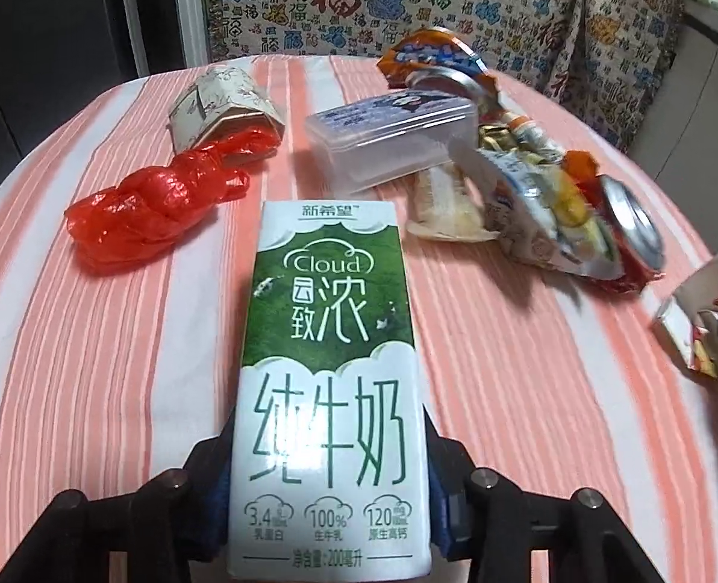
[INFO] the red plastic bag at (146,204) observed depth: 6.0 inches
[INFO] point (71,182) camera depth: 7.5 inches
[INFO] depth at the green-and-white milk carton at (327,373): 3.7 inches
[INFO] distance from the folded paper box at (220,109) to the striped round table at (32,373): 7.1 inches
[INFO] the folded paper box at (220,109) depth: 7.6 inches
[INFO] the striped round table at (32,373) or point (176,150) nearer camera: the striped round table at (32,373)
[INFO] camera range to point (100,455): 4.2 inches
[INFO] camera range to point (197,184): 6.5 inches
